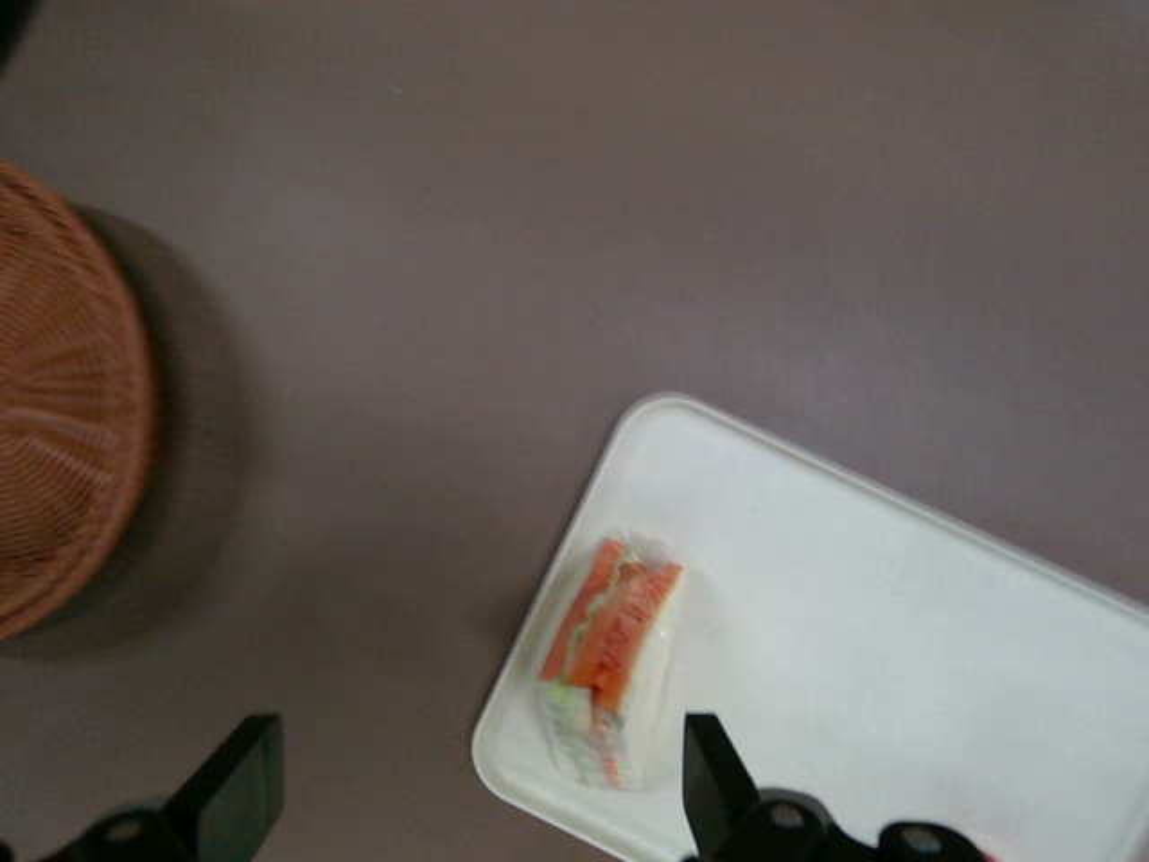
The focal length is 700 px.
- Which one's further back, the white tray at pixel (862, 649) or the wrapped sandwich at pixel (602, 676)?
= white tray
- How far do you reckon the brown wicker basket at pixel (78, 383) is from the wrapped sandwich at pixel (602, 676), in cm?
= 36
